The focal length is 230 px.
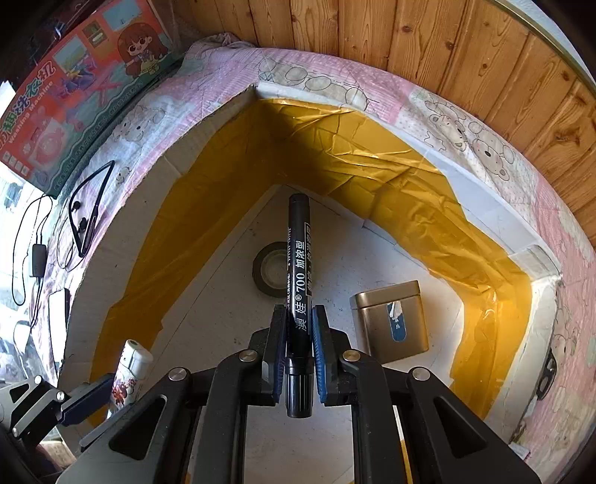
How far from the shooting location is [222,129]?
118mm

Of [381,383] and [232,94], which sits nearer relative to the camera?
[381,383]

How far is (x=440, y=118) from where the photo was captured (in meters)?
0.236

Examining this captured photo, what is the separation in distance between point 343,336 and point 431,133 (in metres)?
0.274

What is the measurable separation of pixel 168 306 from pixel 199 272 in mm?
40

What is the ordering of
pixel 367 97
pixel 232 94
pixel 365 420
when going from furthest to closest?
pixel 232 94 > pixel 367 97 > pixel 365 420

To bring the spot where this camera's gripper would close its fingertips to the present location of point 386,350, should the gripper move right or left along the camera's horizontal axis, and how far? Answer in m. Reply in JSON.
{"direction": "right", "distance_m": 0.056}

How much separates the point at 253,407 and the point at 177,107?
42.7 cm

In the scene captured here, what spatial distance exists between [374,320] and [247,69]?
0.402 metres

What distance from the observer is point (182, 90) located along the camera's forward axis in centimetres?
30.2

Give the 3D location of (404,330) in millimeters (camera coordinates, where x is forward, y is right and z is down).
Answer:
(132, 69, 50)

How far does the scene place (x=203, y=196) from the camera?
142 millimetres

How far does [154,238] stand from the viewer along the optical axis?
0.403ft

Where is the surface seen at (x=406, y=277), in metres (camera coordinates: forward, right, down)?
(0.185, 0.095, 0.022)

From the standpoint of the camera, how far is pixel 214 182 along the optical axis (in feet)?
0.471

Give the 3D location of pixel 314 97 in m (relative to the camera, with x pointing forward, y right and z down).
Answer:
(0.102, 0.009, -0.083)

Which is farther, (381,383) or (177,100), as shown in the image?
(177,100)

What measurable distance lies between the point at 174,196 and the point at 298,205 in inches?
3.07

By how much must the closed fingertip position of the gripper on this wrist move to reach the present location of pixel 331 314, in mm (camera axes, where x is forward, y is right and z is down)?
(54, 27, 15)

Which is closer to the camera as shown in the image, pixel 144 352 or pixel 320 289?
pixel 144 352

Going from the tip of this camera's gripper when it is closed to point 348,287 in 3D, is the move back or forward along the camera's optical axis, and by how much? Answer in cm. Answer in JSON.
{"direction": "forward", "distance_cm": 5.9}

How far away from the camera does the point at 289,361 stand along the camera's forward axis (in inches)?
4.22

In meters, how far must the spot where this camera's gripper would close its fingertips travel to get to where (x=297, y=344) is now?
0.021

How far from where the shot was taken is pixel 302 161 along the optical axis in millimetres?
160

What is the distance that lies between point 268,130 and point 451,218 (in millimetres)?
130

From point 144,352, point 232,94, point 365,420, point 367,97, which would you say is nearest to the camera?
point 365,420

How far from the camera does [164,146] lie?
25.9 centimetres
